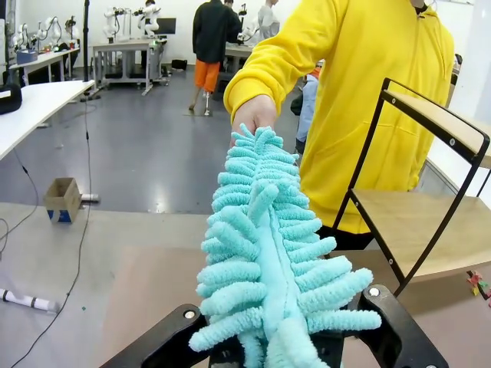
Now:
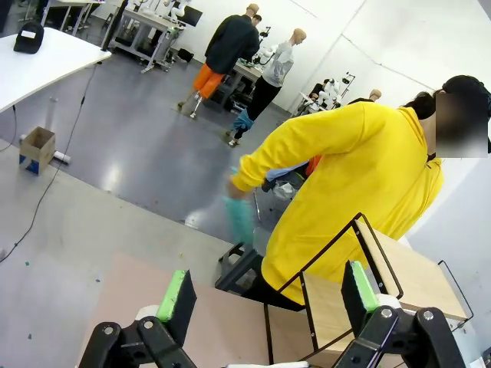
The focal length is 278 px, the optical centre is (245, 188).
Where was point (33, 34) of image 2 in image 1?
[8, 92]
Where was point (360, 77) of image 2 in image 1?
hidden
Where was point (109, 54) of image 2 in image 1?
[92, 81]
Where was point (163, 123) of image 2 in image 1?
[180, 130]
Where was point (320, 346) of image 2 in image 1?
[406, 274]
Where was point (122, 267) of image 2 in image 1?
[133, 260]
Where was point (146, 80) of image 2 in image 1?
[151, 100]
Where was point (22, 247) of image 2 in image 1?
[75, 294]
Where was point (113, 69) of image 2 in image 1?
[114, 103]
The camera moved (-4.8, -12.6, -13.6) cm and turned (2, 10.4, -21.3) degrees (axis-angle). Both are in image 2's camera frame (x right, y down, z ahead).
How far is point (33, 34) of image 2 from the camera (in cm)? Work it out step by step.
Same point in image 1: (8, 92)
Lens distortion: too large to triangulate
Estimated depth ≈ 97.2 cm
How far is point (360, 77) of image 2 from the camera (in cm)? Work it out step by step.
Same point in image 1: hidden, so can't triangulate
Estimated depth ≈ 545.0 cm
